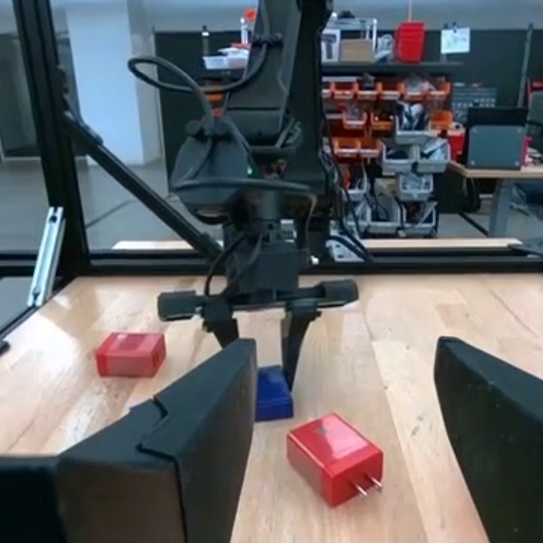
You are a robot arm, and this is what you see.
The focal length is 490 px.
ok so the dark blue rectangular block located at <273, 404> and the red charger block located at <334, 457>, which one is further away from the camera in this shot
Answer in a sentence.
Of the dark blue rectangular block located at <273, 404> and the red charger block located at <334, 457>, the one farther from the camera is the dark blue rectangular block.
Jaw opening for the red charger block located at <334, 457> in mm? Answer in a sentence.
Measured across, the red charger block located at <334, 457> comes to 62 mm.
